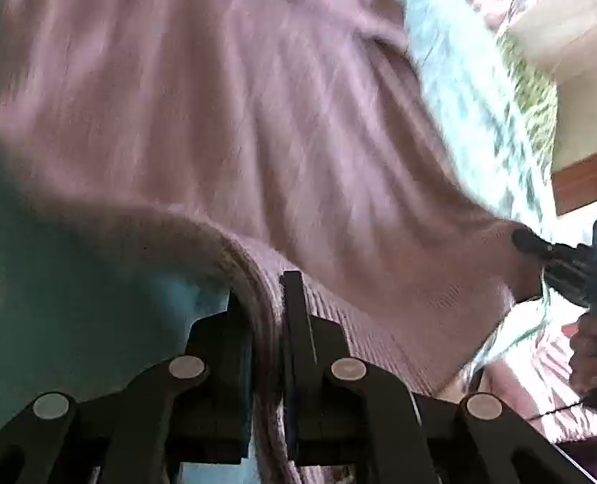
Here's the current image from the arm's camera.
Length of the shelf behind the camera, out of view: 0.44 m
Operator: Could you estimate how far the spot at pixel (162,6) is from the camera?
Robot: Roughly 23.7 cm.
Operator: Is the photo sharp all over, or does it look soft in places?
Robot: It looks soft and a little blurry in places, especially toward the edges.
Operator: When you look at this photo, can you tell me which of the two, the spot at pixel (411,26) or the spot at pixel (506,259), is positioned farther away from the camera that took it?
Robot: The spot at pixel (411,26).
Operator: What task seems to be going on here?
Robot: Two grippers seem to be handling a piece of fabric, perhaps to fold or spread it.
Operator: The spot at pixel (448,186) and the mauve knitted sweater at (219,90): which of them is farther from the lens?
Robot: The spot at pixel (448,186).
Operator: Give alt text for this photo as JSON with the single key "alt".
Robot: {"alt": "A black gripper pinching the edge of a mauve knitted cloth over a blue-green surface, with another dark gripper at the right"}
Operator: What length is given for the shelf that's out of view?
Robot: 0.44 m
